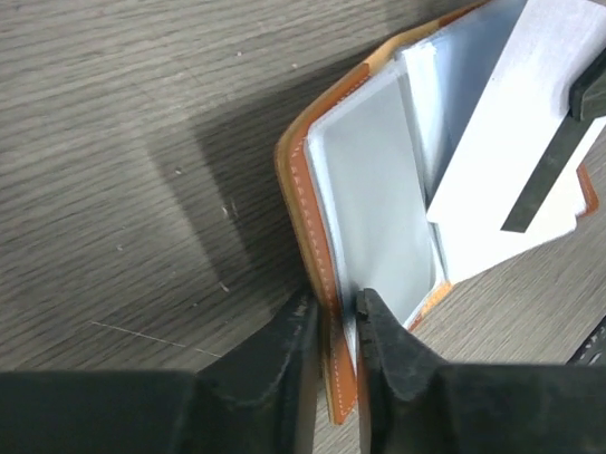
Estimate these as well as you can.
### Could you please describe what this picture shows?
Dark gripper fingers hold the edge of an open, tan-edged wallet-like holder over a grey wood-grain surface, while a white card with a black stripe is held by a dark tip at the right.

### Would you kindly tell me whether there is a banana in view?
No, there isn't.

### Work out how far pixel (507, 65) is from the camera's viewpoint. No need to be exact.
About 6 inches

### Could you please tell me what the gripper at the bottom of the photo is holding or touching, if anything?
It is gripping the edge of an open wallet-like holder with tan edges and a whitish interior.

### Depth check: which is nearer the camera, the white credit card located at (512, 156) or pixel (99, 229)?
Pixel (99, 229)

